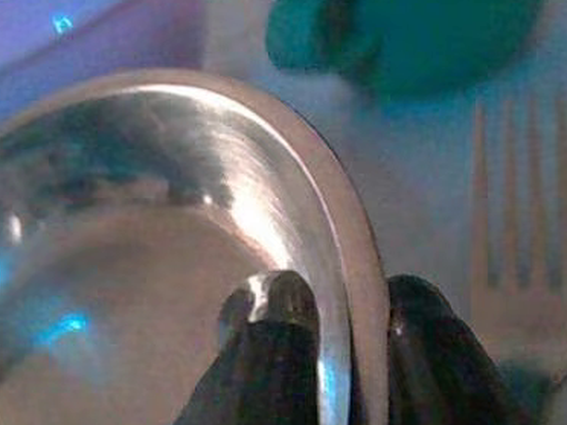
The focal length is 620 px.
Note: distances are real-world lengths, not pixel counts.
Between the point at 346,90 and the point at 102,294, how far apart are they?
102 millimetres

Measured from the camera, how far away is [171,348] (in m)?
0.142

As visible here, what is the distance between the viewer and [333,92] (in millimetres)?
209

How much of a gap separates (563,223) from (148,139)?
9.8 cm

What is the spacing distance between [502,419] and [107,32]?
0.144 metres

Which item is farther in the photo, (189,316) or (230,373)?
(189,316)

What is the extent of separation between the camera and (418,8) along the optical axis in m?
0.162

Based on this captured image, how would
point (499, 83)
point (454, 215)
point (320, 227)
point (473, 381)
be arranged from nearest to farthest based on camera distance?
point (473, 381) < point (320, 227) < point (454, 215) < point (499, 83)

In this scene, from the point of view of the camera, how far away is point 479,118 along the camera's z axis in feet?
0.575

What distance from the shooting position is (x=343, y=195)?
4.02 inches

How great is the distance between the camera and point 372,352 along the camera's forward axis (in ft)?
0.257

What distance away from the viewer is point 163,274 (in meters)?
0.158

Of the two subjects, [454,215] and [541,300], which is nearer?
[541,300]

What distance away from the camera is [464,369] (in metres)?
0.068

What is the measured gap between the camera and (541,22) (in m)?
0.206

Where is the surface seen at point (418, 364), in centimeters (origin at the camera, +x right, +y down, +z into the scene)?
(1.5, 1.7, 7.0)

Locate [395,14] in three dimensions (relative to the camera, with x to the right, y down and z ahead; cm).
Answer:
(2.8, -5.0, 16.2)

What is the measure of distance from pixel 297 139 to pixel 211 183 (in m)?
0.041

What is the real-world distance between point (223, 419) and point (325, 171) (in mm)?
55

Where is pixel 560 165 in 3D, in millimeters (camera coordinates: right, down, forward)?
(66, -11, 149)

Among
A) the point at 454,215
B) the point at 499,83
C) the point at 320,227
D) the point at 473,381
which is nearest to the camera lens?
the point at 473,381

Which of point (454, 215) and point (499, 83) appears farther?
point (499, 83)

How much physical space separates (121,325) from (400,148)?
0.291 ft
